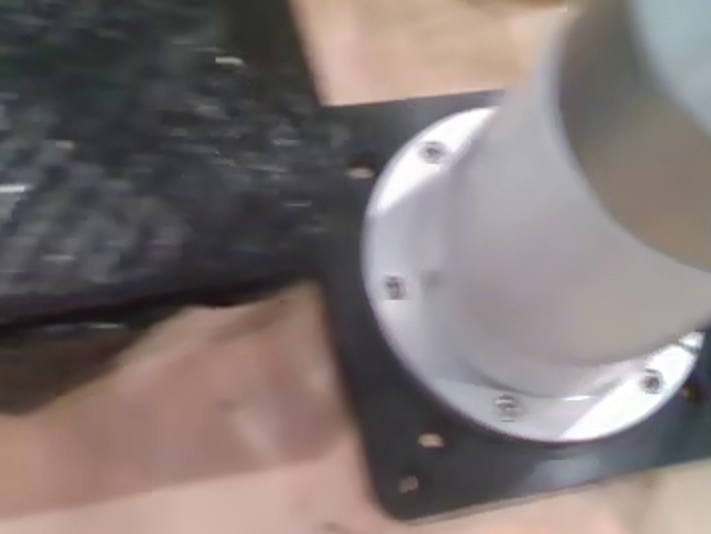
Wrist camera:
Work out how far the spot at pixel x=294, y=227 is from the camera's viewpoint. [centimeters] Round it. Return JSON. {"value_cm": 31}
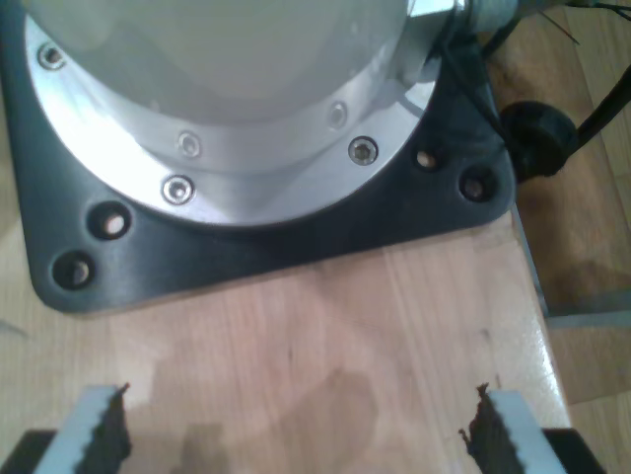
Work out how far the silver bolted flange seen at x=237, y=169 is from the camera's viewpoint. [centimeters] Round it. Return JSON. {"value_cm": 17}
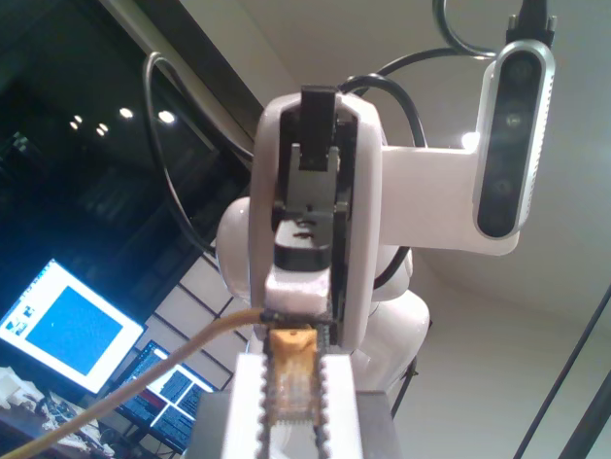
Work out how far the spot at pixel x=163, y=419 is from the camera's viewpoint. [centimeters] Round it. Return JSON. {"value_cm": 206}
